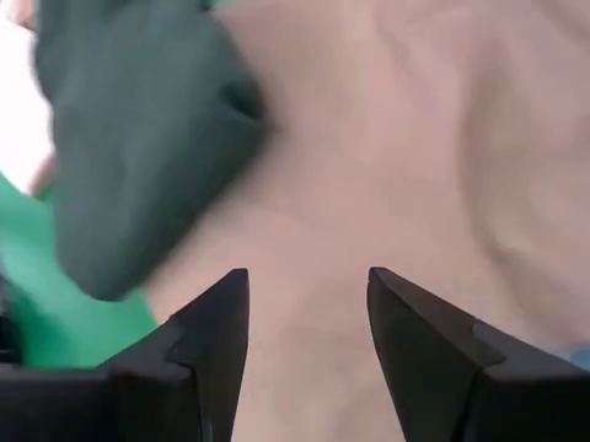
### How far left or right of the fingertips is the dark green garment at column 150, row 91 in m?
0.083m left.

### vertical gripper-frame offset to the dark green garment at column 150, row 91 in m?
0.046m up.

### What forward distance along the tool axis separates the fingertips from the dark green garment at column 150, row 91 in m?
About 0.148m.

